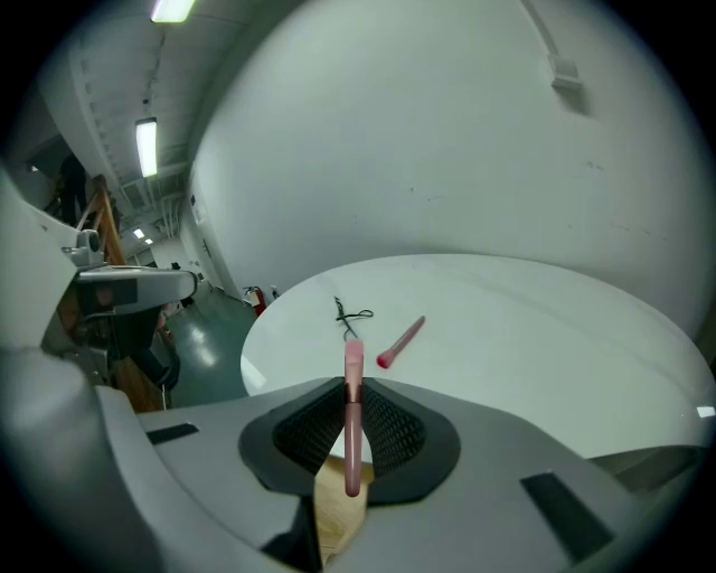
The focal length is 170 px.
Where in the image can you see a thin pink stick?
(352, 437)

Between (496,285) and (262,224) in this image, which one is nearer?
(496,285)

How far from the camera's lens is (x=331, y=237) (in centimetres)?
78.1

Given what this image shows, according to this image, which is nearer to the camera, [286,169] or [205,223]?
[286,169]

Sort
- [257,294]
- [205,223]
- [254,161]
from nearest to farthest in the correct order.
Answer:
[254,161]
[257,294]
[205,223]

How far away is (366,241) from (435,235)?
0.924ft

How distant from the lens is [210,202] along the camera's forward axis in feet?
4.780

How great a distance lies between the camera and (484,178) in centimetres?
35.6

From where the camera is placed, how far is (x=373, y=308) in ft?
1.073

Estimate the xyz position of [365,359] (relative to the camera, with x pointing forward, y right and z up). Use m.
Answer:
(0.222, 0.013, -0.087)

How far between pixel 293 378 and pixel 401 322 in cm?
18.6

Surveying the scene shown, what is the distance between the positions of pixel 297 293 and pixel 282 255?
0.778 m

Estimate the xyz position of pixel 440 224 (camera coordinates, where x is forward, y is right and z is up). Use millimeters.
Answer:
(498, 280, 236)

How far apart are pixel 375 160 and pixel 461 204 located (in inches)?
12.97

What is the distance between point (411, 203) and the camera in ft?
1.693

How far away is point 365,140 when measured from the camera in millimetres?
475

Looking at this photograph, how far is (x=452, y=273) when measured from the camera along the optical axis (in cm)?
39.3

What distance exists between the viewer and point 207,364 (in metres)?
1.241
